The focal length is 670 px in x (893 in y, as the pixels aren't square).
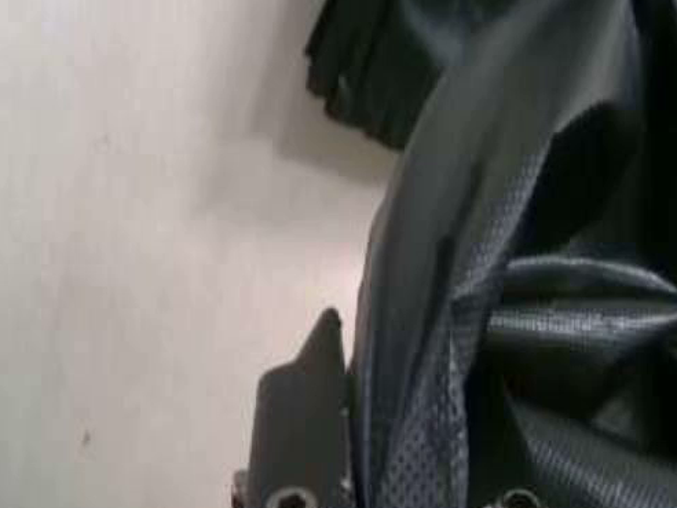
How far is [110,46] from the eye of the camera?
0.346 metres

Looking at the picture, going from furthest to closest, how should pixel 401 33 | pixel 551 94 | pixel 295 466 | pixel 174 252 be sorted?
pixel 174 252 > pixel 401 33 > pixel 551 94 > pixel 295 466

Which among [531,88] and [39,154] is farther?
[39,154]

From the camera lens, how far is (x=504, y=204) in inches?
4.75

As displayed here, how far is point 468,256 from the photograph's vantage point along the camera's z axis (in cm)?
11.7

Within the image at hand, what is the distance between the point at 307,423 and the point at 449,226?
3.6 cm

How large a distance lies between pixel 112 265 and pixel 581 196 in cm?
30.2

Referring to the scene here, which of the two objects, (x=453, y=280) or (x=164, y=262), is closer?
(x=453, y=280)

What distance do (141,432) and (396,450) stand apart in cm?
36.4

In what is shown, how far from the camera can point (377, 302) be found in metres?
0.120

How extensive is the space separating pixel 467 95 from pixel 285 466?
67 mm

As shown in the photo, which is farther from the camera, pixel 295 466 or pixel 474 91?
pixel 474 91

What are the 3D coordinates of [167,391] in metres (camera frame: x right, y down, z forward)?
(-0.109, 0.066, 0.425)

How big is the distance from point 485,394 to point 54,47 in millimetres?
296

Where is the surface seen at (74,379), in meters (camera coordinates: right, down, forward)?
(-0.164, 0.059, 0.411)

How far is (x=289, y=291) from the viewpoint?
1.356ft

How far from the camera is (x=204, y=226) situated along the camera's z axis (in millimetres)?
389

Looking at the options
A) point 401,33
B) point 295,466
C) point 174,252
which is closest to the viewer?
point 295,466

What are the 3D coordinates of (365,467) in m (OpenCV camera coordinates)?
(0.004, 0.026, 0.106)

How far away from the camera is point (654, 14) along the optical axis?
151 millimetres

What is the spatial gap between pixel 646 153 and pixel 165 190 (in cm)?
27.6

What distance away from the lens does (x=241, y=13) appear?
13.83 inches

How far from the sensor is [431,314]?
0.372 feet
